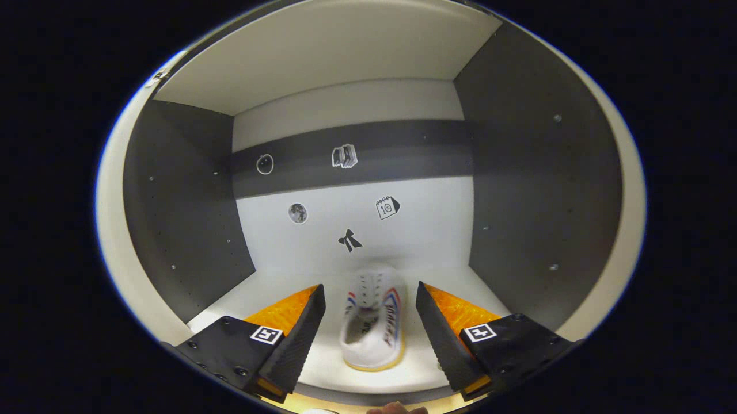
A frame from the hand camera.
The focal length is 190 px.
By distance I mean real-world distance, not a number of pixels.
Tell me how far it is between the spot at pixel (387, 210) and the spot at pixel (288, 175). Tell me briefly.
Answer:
About 202 mm, straight-line.
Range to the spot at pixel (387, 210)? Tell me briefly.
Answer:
Roughly 321 mm.
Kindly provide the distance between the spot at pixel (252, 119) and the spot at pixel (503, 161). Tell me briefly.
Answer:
Close to 484 mm.
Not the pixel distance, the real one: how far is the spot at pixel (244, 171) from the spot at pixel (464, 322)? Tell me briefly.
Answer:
approx 441 mm
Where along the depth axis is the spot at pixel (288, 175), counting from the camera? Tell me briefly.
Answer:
Roughly 317 mm.
